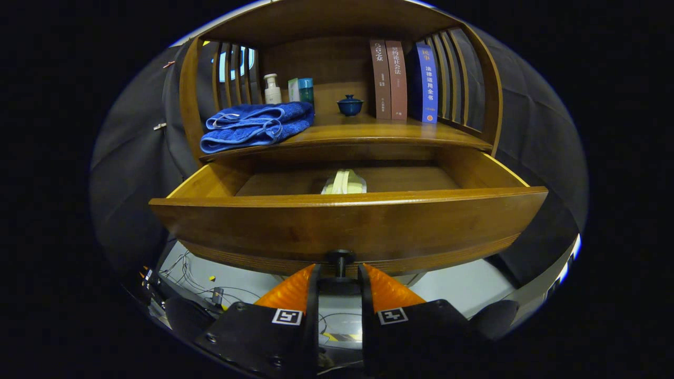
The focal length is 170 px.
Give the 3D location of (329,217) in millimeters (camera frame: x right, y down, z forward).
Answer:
(-8, 17, 119)

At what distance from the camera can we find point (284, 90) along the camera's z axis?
1.443 feet

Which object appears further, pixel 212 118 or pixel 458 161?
pixel 458 161

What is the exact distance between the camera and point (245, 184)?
372 mm

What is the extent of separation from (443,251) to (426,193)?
8.1 cm

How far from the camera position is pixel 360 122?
322 millimetres

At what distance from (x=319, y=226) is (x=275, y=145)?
0.554 feet

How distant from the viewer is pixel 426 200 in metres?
0.11

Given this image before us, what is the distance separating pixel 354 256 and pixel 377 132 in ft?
0.67

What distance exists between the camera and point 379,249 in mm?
138

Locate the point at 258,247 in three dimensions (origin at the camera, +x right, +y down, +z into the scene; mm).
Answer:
(-78, 55, 143)

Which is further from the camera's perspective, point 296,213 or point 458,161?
point 458,161

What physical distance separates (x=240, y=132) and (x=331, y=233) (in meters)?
0.22

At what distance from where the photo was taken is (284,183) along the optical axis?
36.0 cm

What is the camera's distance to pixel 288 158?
16.61 inches

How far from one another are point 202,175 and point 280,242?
231mm

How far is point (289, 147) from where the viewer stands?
0.761ft

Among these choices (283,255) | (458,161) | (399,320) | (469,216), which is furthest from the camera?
(458,161)

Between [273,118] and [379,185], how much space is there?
234mm

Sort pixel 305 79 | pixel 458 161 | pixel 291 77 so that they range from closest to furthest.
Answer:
pixel 458 161 → pixel 305 79 → pixel 291 77

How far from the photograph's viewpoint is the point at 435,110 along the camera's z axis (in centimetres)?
31.4

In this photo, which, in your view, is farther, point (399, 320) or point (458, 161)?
point (458, 161)

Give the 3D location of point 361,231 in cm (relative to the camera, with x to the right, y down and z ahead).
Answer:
(1.5, 3.0, 12.6)
